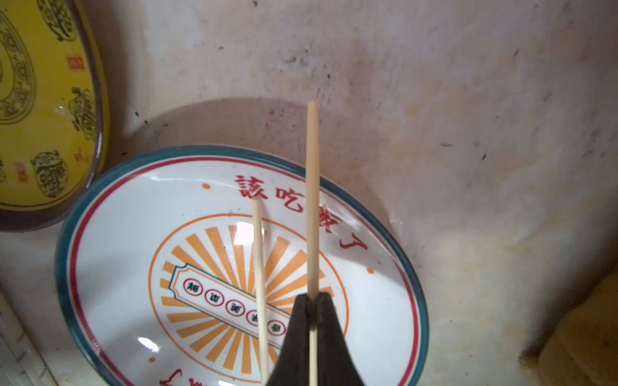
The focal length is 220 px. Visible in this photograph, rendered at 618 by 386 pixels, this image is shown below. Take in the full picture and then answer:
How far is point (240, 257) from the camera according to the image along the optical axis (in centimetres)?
12.8

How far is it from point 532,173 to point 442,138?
0.048 m

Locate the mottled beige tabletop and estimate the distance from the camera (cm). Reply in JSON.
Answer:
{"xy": [467, 133], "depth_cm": 10.3}

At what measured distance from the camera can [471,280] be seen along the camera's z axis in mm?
126

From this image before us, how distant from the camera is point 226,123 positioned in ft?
0.357

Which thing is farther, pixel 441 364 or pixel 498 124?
pixel 441 364

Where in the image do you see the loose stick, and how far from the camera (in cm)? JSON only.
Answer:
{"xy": [260, 266], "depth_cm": 12.7}

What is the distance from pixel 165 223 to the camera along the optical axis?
0.121m

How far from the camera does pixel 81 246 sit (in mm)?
118

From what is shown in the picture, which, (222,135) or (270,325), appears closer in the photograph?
(222,135)

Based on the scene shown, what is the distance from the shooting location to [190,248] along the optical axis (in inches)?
5.04

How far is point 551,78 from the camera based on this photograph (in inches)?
3.70

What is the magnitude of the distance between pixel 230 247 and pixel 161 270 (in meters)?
0.050

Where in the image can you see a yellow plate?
[51,117]

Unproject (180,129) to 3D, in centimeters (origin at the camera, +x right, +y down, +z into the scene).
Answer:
(-6.8, -2.9, 11.1)

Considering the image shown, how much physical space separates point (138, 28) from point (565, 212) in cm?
22.4

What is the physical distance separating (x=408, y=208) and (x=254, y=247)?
8.7 cm

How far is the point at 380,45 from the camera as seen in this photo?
95 mm

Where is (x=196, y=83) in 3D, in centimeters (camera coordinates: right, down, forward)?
(-5.6, -4.8, 10.4)

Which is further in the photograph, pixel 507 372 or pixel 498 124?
pixel 507 372

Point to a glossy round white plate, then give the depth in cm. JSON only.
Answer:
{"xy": [213, 150], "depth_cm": 9.2}

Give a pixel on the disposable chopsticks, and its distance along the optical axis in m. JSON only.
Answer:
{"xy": [312, 200], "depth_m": 0.094}
